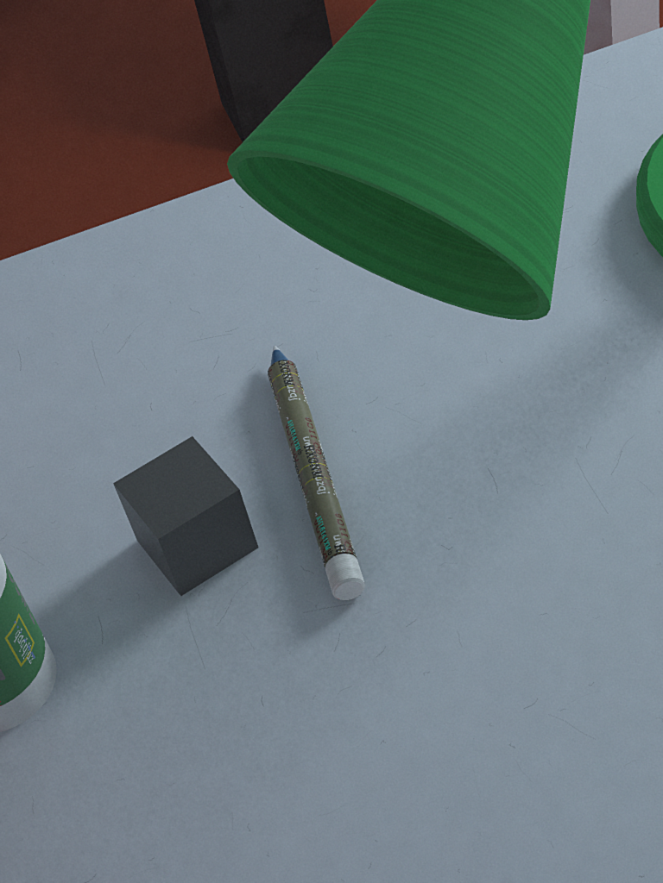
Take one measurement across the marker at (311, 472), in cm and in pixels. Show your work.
Actual size ≈ 1.2 cm
Endpoints: (298, 477), (327, 468)
Size in the image = √((327 − 298)² + (477 − 468)²) = 30 px
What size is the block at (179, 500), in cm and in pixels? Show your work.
Actual size ≈ 5.1 cm
Endpoints: (153, 459), (222, 569)
Size in the image = √((222 − 153)² + (569 − 459)²) = 130 px
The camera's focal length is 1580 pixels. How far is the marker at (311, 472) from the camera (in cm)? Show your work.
Depth = focal length × actual size ÷ size in the image = 1580 × 1.2 ÷ 30 = 63.2 cm
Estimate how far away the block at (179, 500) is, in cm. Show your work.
Depth = focal length × actual size ÷ size in the image = 1580 × 5.1 ÷ 130 = 62.0 cm
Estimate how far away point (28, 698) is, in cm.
58.7
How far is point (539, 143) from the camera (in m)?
0.396
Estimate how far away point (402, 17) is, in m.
0.399
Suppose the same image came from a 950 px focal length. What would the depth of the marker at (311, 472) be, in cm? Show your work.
Depth = focal length × actual size ÷ size in the image = 950 × 1.2 ÷ 30 = 38.0 cm
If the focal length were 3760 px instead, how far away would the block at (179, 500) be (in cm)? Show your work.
Depth = focal length × actual size ÷ size in the image = 3760 × 5.1 ÷ 130 = 147.5 cm
